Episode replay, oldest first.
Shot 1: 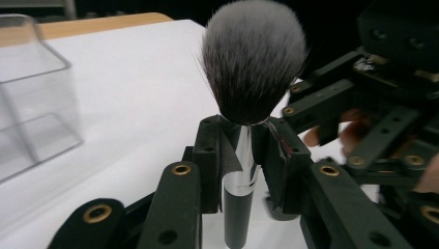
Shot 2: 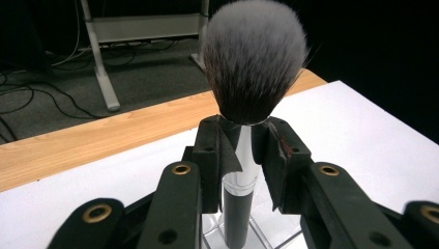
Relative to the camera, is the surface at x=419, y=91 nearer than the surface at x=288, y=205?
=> no
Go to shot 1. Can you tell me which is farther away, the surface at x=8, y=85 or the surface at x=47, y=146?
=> The surface at x=47, y=146 is the more distant one.
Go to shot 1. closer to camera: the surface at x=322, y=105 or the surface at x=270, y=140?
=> Closer: the surface at x=270, y=140
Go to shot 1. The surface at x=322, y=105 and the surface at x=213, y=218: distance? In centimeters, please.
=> Around 13 cm, point to point.
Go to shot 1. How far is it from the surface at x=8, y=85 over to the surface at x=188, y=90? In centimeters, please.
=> That's roughly 22 cm.
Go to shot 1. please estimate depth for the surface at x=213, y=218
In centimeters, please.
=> Roughly 20 cm from the viewpoint.
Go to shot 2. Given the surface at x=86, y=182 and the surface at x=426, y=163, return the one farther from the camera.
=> The surface at x=426, y=163, by depth.
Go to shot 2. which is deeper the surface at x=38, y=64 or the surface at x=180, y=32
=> That's the surface at x=180, y=32.
